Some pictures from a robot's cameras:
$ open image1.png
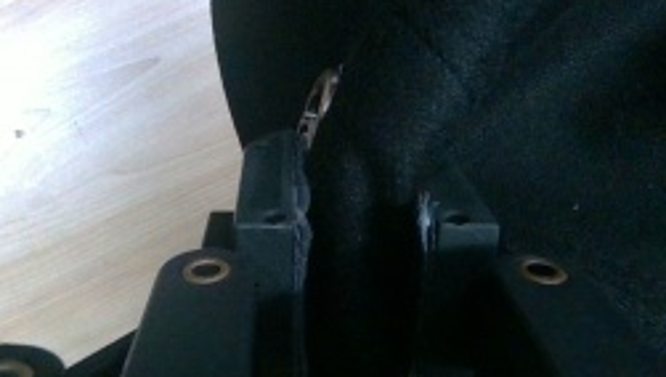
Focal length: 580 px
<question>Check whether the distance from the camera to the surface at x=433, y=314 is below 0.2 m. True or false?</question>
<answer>true</answer>
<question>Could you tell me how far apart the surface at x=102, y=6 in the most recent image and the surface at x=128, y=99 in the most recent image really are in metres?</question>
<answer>about 0.061 m</answer>
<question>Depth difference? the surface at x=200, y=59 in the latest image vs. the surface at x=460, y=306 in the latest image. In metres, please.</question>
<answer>about 0.270 m</answer>
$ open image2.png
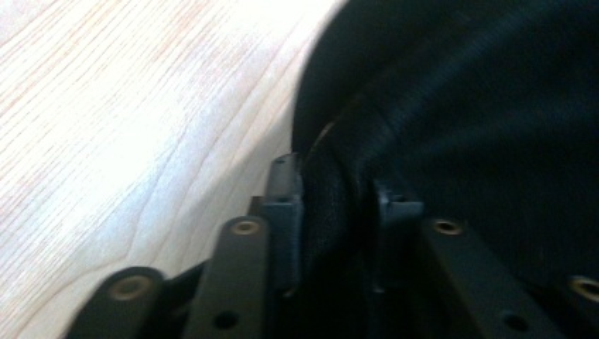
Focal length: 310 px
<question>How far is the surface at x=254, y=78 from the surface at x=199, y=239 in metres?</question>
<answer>about 0.074 m</answer>
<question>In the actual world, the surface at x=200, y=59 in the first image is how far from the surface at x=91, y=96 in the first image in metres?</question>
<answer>about 0.070 m</answer>
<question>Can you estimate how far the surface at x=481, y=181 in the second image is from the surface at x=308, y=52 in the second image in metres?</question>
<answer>about 0.089 m</answer>
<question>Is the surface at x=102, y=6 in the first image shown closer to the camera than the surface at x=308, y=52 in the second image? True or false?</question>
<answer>false</answer>
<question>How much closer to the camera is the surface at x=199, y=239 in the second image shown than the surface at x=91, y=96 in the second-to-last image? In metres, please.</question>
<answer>0.201 m</answer>
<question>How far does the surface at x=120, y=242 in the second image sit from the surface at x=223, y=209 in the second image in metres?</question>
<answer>about 0.045 m</answer>
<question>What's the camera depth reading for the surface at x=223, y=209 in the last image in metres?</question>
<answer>about 0.132 m</answer>
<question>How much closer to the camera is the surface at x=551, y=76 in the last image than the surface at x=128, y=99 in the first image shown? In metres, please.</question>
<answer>0.217 m</answer>
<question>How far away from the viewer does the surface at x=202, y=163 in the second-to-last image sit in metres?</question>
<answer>about 0.348 m</answer>
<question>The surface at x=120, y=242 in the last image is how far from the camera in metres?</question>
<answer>about 0.128 m</answer>
